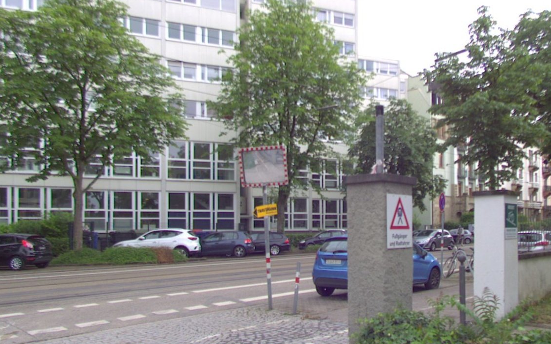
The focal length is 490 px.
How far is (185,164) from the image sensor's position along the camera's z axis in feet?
122

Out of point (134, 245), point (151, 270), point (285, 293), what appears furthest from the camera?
point (134, 245)

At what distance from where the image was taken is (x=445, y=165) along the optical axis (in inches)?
2365

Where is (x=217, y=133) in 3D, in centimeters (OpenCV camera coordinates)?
(-435, -277, 3812)

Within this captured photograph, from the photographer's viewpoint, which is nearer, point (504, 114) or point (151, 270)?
point (504, 114)

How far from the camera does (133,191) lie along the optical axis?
35.9 m

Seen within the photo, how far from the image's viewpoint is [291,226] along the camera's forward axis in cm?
4745

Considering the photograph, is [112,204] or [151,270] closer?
[151,270]

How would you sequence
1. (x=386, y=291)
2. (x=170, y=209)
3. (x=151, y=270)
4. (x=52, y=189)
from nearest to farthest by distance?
(x=386, y=291) < (x=151, y=270) < (x=52, y=189) < (x=170, y=209)

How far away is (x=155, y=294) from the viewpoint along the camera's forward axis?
11.7m

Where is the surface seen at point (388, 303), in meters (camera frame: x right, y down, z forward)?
(2.27, 2.55, 9.47)

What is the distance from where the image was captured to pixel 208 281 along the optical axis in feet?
48.2

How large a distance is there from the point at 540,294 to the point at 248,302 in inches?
234

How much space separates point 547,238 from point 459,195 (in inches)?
2259

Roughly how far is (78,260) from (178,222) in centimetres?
1394

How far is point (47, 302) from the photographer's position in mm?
10950

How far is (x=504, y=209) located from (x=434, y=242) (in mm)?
26326

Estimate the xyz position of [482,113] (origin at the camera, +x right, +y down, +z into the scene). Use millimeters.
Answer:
(6706, -1844, 15579)

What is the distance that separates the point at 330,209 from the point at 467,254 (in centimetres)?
4498

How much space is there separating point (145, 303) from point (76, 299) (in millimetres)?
1827

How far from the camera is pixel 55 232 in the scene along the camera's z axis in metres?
27.5

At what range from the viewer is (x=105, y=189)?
3540 cm

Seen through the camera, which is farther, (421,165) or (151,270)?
(421,165)
